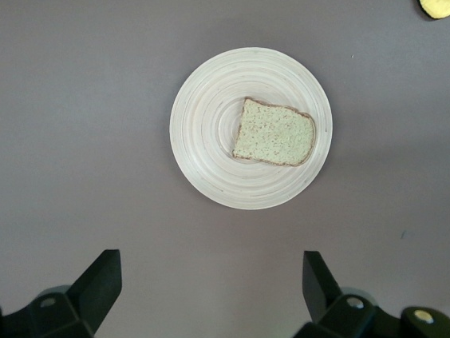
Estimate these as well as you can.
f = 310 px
**Would you say the bread located at (275, 134) is left or right of the gripper? Reply in plain English.**
For the bread located at (275, 134), it's right.

**Ignoring left-right and up-down, how far ahead of the fingers along the gripper's axis is the bread located at (275, 134), in centimeters? Roughly is fine. Reply in plain English.**
The bread located at (275, 134) is 42 centimeters ahead.

**I want to point straight at the bread located at (275, 134). In my camera view, up or down? Reply in plain English.**
Move the hand up.

